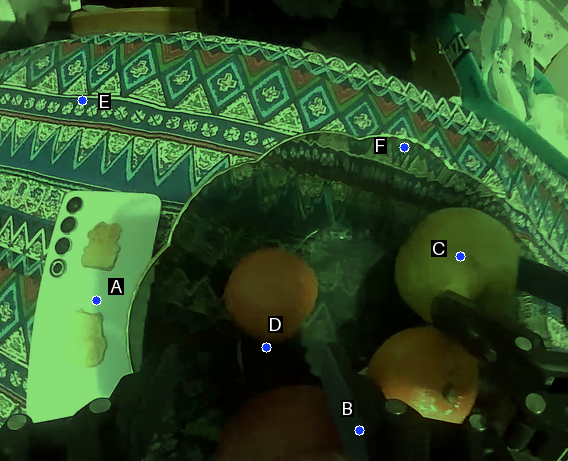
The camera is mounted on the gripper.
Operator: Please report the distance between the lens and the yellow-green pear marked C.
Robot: Approximately 0.119 m.
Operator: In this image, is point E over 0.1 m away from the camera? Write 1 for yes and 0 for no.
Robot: 1
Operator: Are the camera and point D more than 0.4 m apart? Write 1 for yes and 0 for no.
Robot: 0
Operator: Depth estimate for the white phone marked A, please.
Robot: Approximately 0.145 m.
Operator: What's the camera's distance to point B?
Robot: Approximately 0.069 m.
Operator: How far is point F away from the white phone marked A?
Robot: Approximately 0.200 m.
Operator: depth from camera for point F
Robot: Approximately 0.164 m.
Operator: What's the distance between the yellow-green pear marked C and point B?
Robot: Approximately 0.089 m.
